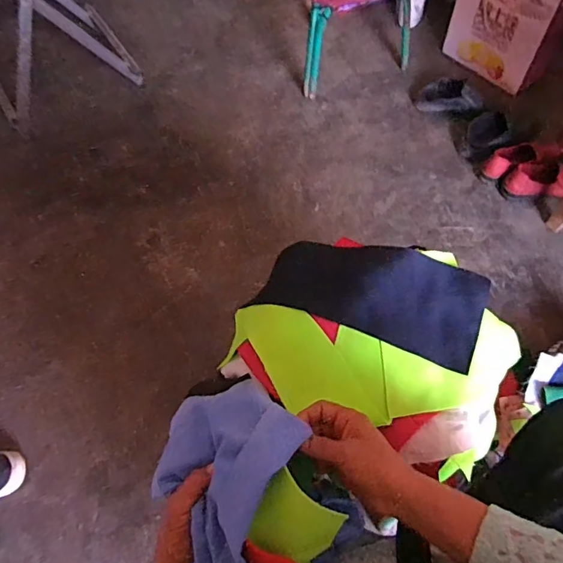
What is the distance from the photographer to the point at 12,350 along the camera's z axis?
105.6cm

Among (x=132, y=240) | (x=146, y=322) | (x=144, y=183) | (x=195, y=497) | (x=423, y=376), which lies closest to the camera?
(x=195, y=497)

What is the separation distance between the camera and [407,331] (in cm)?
58.1

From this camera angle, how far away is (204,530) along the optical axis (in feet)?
1.41

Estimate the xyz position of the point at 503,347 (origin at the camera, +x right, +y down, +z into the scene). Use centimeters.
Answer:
(27.8, 8.3, 58.0)

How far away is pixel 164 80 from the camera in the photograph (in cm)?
148.3

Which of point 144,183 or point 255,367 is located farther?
point 144,183

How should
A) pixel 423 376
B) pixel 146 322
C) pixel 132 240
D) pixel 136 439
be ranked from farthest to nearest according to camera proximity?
pixel 132 240, pixel 146 322, pixel 136 439, pixel 423 376

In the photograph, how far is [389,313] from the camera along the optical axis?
595mm

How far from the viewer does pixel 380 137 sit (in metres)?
1.32

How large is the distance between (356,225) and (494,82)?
2.192 ft

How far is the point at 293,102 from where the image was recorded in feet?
4.58

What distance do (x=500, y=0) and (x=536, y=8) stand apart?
9.7 cm

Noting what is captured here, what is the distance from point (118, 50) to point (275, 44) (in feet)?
1.64

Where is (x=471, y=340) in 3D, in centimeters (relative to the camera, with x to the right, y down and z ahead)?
(23.1, 7.2, 56.2)

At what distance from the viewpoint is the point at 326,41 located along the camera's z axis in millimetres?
1538

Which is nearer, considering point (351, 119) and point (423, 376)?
point (423, 376)

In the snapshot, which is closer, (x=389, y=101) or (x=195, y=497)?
(x=195, y=497)

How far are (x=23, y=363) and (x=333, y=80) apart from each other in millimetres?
1213

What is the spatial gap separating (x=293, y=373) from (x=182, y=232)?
2.434 ft

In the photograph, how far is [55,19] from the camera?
3.977ft

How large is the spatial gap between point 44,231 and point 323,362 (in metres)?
1.00

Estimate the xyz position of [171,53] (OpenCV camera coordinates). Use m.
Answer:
(-0.370, -0.766, 1.552)
